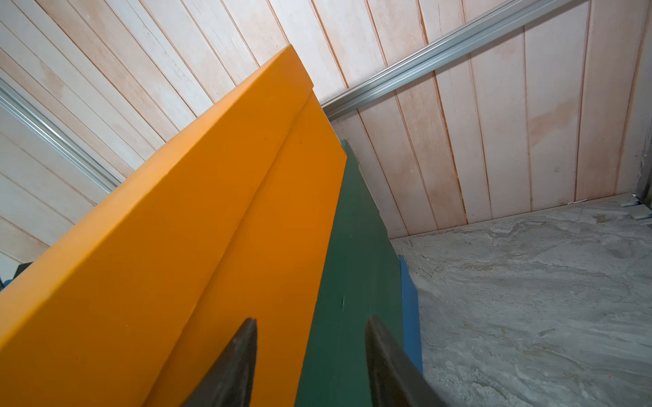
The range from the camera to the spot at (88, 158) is 27 inches.
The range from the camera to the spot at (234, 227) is 4 inches.
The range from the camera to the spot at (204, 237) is 4 inches.
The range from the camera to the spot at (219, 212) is 4 inches.
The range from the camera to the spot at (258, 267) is 4 inches.
